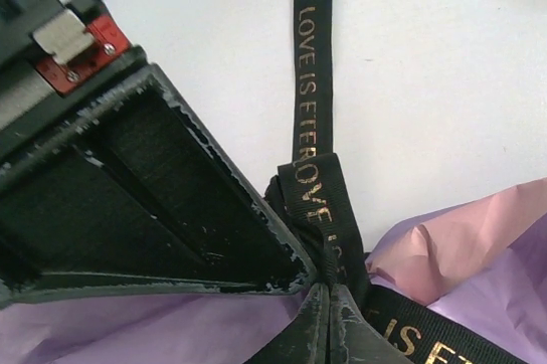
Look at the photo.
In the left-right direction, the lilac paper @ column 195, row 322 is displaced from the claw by 0.055 metres left.
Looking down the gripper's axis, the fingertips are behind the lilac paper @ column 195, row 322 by 0.006 metres.
